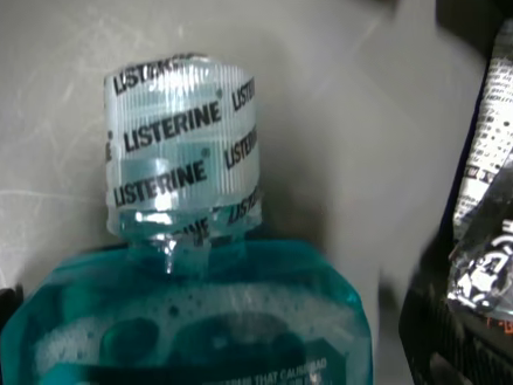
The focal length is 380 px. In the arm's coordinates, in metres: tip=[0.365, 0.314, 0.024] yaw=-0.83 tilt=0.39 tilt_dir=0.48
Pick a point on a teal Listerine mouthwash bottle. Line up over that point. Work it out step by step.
Teal Listerine mouthwash bottle: at (187, 186)
Going straight down, the gripper lands at: (208, 309)
Error right in the picture ~ -0.006 m
Error up in the picture ~ 0.033 m
Picture right, in the arm's axes = (cos(yaw), sin(yaw)) = (cos(-0.83), sin(-0.83)) = (0.675, -0.738)
Picture up, in the arm's axes = (-sin(yaw), cos(yaw)) = (0.738, 0.675)
Move = error right * picture right + error up * picture up = -0.006 * (0.675, -0.738) + 0.033 * (0.738, 0.675) = (0.020, 0.027) m
Target = tip + move = (0.365, 0.314) + (0.020, 0.027) = (0.385, 0.341) m
Distance to move = sqrt(0.020**2 + 0.027**2) = 0.034 m
Already lined up (within 0.02 m)? 0.034 >= 0.02, so no
